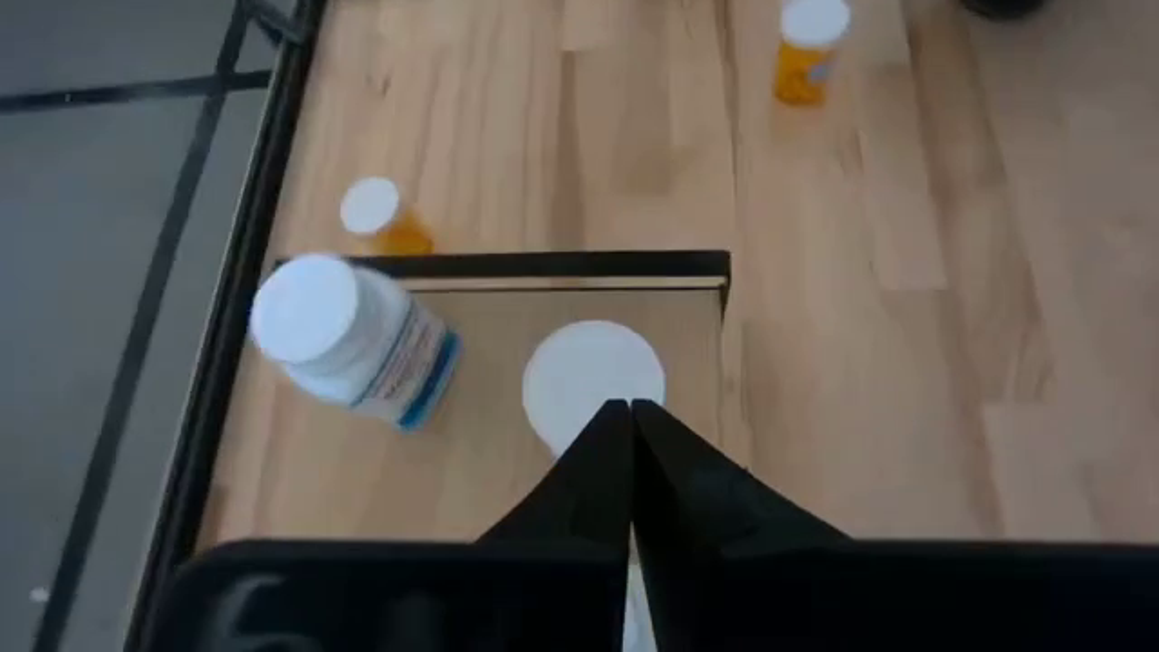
Q1. Looking at this picture, how long is the white bottle at (359, 345), in cm?
A1. around 8.4cm

Q2. In this picture, how far from the camera is the white bottle at (359, 345), in cm?
A2. around 19.3cm

Q3. Estimate depth: the white cap at (372, 200). (in cm)
A3. around 41.1cm

Q4. Across, is the white bottle at (359, 345) bigger than 7cm?
A4. no

